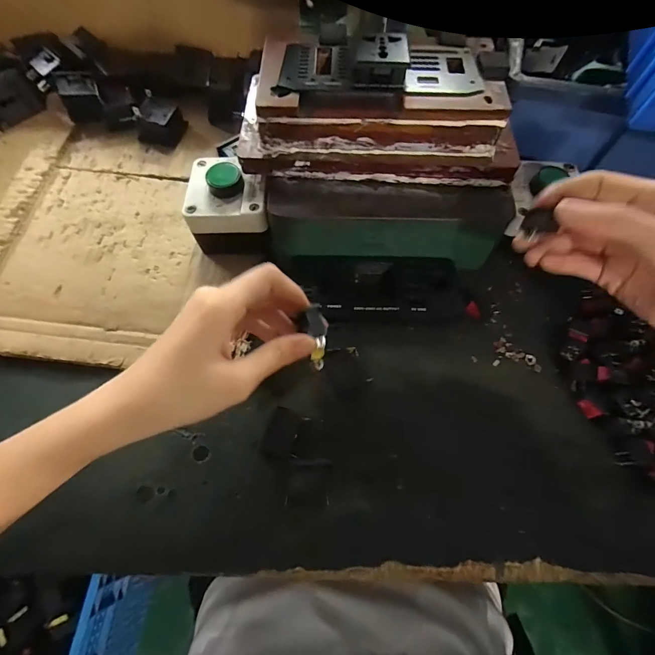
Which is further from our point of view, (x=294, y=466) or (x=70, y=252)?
(x=70, y=252)

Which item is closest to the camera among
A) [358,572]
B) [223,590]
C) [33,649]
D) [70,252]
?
[358,572]

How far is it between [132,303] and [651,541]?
0.43 m

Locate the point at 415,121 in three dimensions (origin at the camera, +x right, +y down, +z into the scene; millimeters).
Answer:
(62, -146, 260)

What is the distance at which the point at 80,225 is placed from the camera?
34.7 centimetres

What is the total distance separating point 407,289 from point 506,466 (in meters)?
0.16

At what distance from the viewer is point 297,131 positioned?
270 mm

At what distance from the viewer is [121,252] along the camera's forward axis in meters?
0.34

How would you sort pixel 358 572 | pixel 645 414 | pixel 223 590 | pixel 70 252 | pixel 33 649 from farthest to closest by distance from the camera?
pixel 33 649, pixel 223 590, pixel 70 252, pixel 645 414, pixel 358 572

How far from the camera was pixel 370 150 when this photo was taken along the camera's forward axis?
0.926 feet

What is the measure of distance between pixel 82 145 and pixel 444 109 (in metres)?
0.37

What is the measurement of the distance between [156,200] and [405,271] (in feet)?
0.83

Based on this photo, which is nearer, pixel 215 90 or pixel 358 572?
pixel 358 572

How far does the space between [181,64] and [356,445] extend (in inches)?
17.47

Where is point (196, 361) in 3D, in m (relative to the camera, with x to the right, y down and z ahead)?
(-0.070, 0.018, 0.196)

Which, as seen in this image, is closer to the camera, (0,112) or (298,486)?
(298,486)

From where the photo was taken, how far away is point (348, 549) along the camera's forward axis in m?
0.25

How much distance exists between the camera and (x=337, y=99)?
0.26 meters

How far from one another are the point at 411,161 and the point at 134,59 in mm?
353

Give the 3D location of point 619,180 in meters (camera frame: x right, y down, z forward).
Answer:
(0.168, -0.085, 0.211)

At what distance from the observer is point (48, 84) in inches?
15.04

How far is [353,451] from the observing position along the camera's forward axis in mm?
277

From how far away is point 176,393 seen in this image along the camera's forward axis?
0.646 ft
